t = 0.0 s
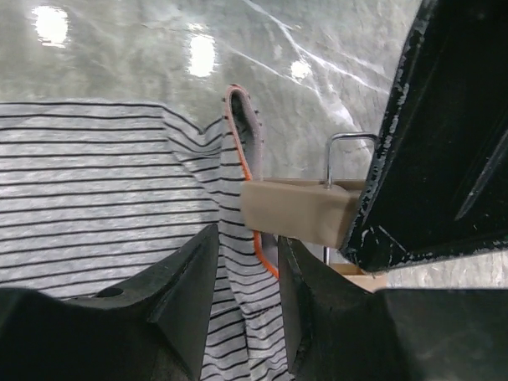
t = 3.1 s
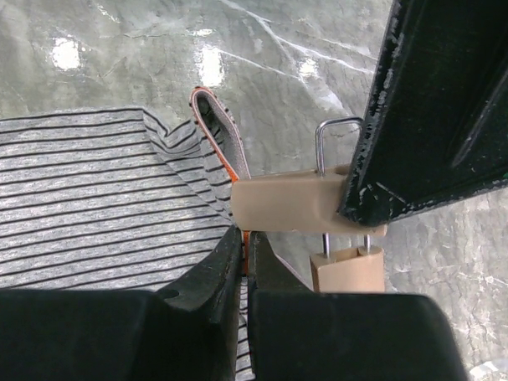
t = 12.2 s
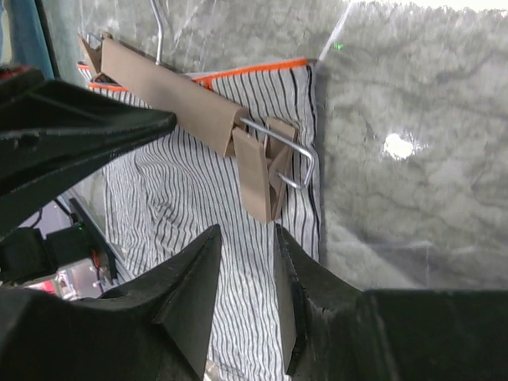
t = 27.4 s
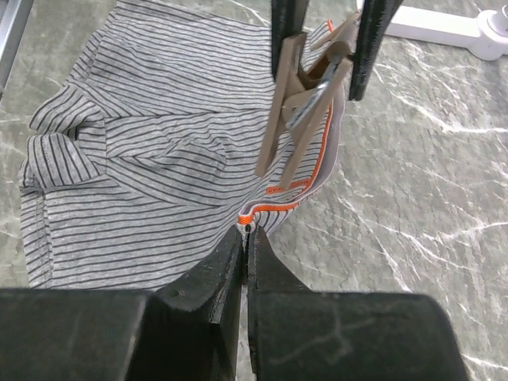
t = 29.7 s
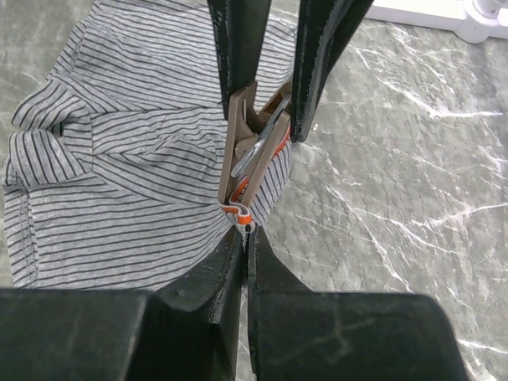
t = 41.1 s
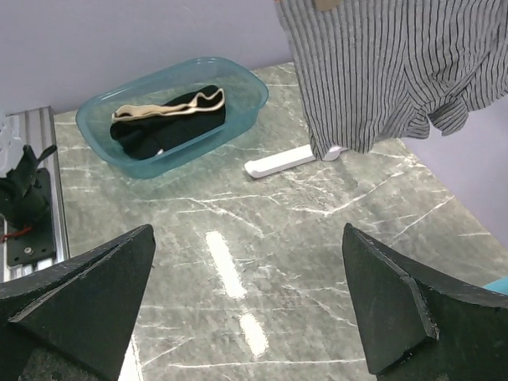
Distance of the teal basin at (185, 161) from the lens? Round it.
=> Around 65 centimetres.
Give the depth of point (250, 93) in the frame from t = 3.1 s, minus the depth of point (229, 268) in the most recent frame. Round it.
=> -34 centimetres.
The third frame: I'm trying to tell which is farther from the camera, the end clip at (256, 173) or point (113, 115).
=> Point (113, 115).
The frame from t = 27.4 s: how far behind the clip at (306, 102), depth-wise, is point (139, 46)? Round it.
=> Around 21 centimetres.
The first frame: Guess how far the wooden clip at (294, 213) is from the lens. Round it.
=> Around 12 centimetres.
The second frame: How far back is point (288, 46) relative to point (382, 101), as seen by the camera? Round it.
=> Around 12 centimetres.
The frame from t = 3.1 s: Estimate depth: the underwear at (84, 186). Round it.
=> Around 17 centimetres.
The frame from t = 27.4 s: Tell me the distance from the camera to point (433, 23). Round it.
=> Around 39 centimetres.
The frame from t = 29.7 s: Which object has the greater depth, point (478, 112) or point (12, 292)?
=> Point (478, 112).
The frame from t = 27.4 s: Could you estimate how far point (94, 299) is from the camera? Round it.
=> Around 3 centimetres.
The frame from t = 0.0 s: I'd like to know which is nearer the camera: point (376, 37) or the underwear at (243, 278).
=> The underwear at (243, 278).
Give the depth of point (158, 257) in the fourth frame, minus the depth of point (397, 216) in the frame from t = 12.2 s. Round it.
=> 13 centimetres.
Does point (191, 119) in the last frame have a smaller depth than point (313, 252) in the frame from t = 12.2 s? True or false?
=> False.
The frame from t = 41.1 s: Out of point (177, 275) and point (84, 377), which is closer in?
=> Point (84, 377).
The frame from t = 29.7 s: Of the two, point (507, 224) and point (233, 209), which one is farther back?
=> Point (507, 224).
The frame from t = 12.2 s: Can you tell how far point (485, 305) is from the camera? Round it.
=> Around 3 centimetres.
